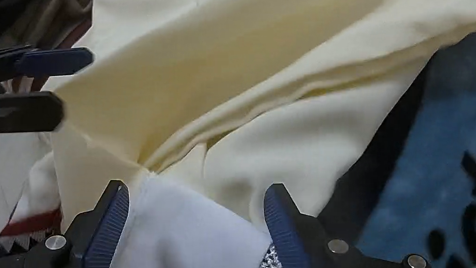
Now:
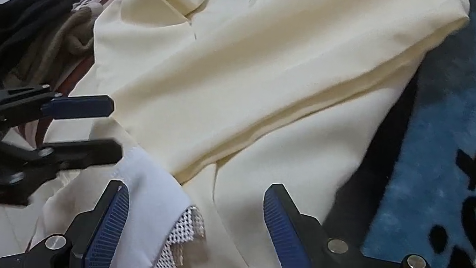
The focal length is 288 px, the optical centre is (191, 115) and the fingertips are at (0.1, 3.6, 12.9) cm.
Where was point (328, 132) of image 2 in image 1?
[331, 117]
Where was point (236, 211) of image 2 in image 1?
[225, 191]
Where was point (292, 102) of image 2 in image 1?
[295, 78]
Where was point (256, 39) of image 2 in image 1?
[261, 12]
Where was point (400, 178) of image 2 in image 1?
[402, 174]
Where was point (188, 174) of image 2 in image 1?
[177, 153]
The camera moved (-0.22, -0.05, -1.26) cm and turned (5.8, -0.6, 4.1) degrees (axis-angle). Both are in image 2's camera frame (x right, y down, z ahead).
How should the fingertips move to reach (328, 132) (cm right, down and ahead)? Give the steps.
Same point in image 1: (331, 117)
Lens distortion: too large to triangulate
Depth by eye ~ 14.2 cm
Right of the camera ~ 7.3 cm
Down from the camera ~ 0.9 cm
From the fingertips = (right, down, depth) - fingertips = (7.3, 0.9, 14.2) - (0.1, 3.6, 12.9) = (7.2, -2.7, 1.3) cm
Would closing now pinch that exact spot? no
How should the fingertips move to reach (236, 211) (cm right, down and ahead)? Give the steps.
Same point in image 1: (225, 191)
Lens distortion: too large to triangulate
Depth by eye ~ 14.1 cm
Right of the camera ~ 2.3 cm
Down from the camera ~ 4.9 cm
From the fingertips = (right, down, depth) - fingertips = (2.3, 4.9, 14.1) - (0.1, 3.6, 12.9) = (2.2, 1.3, 1.2) cm
Would closing now pinch that exact spot? maybe
